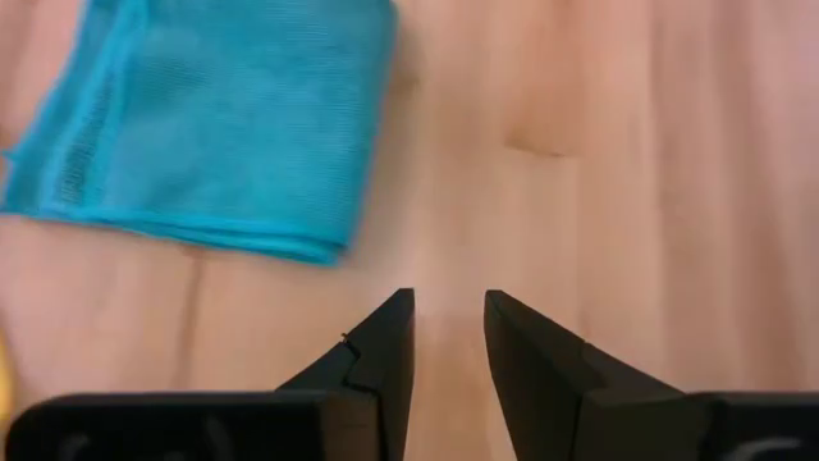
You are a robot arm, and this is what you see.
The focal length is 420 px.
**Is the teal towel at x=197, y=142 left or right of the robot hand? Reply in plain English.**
Measured against the claw, the teal towel at x=197, y=142 lies left.

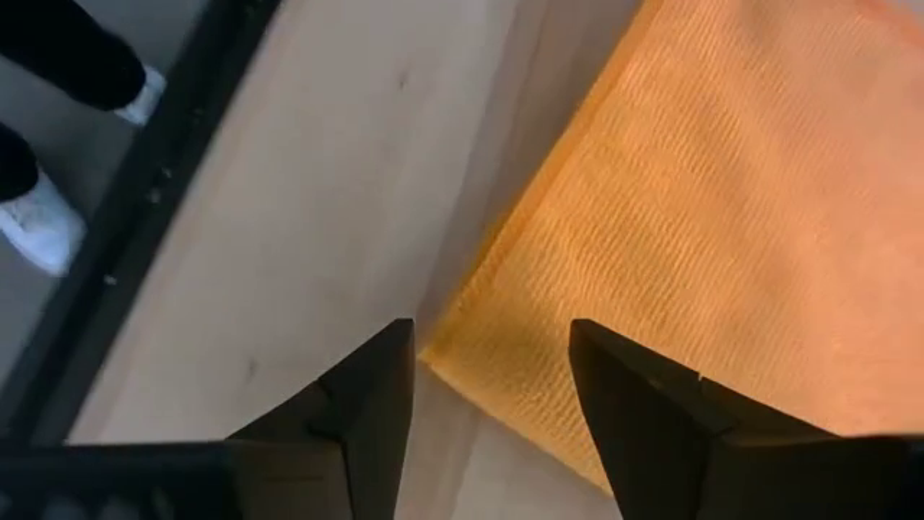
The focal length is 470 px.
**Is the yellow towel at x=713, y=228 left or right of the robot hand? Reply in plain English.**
Measured against the claw, the yellow towel at x=713, y=228 lies right.

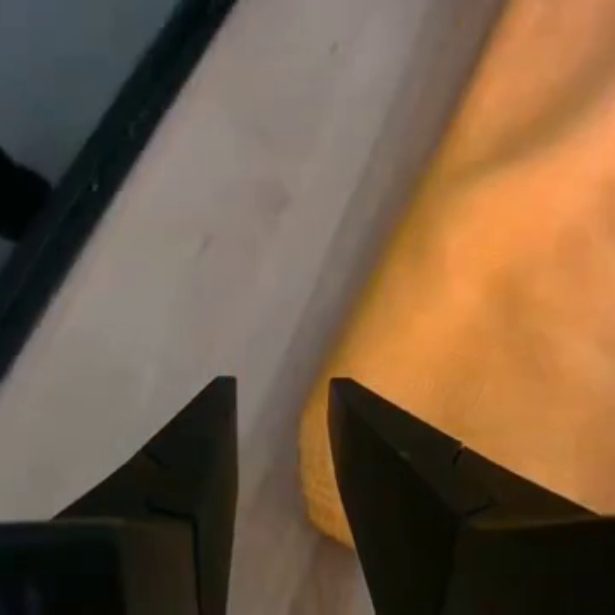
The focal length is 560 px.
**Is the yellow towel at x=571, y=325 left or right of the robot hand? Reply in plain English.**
Measured against the claw, the yellow towel at x=571, y=325 lies right.

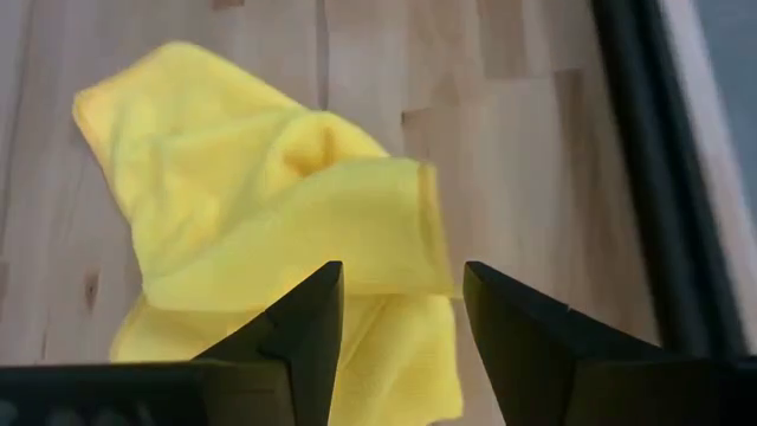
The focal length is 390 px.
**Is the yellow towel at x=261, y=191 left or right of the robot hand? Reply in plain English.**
Measured against the claw, the yellow towel at x=261, y=191 lies left.

